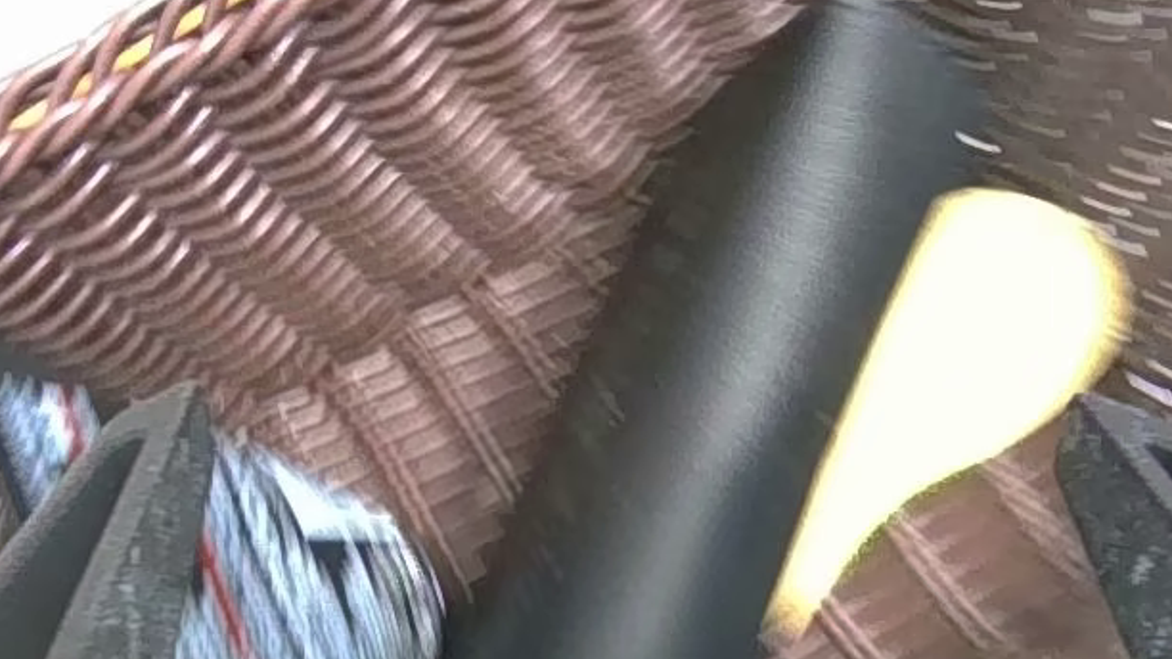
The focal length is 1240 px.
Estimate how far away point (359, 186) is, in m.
0.241
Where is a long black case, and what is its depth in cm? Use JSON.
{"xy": [665, 504], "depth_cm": 20.2}
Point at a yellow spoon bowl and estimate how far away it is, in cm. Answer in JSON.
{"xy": [969, 332], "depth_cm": 23.0}
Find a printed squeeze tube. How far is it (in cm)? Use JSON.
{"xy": [299, 617], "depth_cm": 19.1}
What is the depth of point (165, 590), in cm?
15.9
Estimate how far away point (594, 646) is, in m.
0.198
